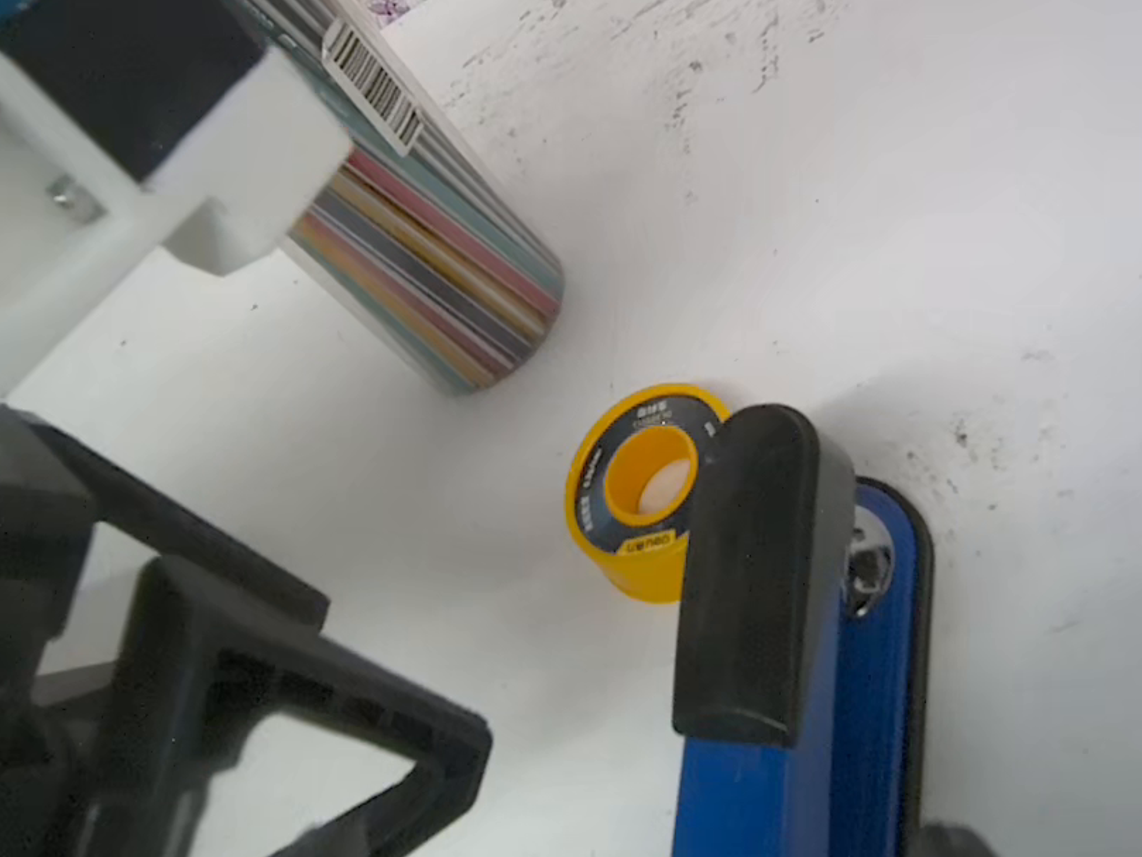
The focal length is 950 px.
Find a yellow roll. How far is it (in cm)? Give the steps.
Position in the image: (641, 462)
Edges: (611, 582), (662, 385)
Size in the image = √((662 − 611)² + (582 − 385)²) = 203 px
Physical size ≈ 5.4 cm
Distance = focal length × physical size ÷ size in the image = 950 × 5.4 ÷ 203 = 25.3 cm
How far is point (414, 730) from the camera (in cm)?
16.3
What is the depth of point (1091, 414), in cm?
22.6
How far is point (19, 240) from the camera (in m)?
0.131
